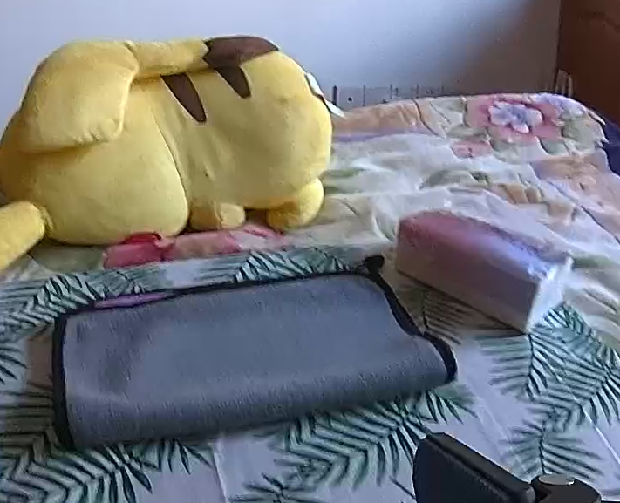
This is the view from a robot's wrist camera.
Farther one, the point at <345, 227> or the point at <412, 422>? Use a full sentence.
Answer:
For the point at <345, 227> versus the point at <412, 422>, the deeper object is the point at <345, 227>.
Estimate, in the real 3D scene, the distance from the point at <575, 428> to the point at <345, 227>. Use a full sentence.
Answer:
The Euclidean distance from the point at <575, 428> to the point at <345, 227> measures 14.9 in.
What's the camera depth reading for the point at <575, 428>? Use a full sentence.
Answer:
The distance from the camera to the point at <575, 428> is 17.5 in.
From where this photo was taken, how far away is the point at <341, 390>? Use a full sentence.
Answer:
The point at <341, 390> appears at a camera distance of 17.7 in.
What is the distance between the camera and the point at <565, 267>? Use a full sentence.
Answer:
The point at <565, 267> has a depth from the camera of 22.2 in.
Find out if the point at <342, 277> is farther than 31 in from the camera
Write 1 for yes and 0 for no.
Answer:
0
